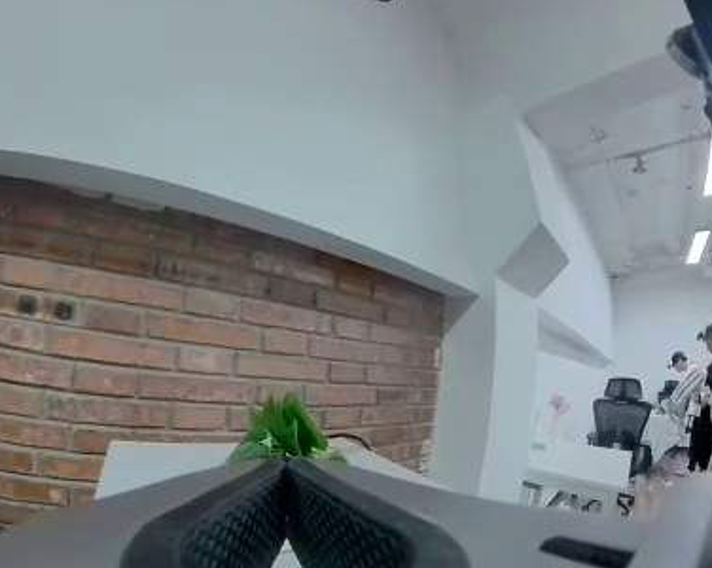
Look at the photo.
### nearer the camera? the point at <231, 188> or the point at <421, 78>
Comparing how far the point at <231, 188> and the point at <421, 78> are from the camera, the nearer is the point at <231, 188>.

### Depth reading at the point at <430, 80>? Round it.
From the viewpoint of this photo, the point at <430, 80> is 41 in away.

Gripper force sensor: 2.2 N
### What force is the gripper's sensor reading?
The gripper's force sensor reads 2.2 N.

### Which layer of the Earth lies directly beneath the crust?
The mantle lies directly beneath the Earth's crust.

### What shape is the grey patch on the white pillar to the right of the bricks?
It is roughly a diamond shape.

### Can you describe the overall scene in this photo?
The view is from a gripper in a bright indoor room, with its dark textured fingertips at the bottom and something green and leafy just beyond them. A recessed stretch of reddish brickwork sits under a white overhang on the left. On the right, the room opens up to white tables, black office chairs and people in the background.

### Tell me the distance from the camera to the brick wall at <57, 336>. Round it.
Along the camera's viewing axis, the brick wall at <57, 336> is 12 in out.

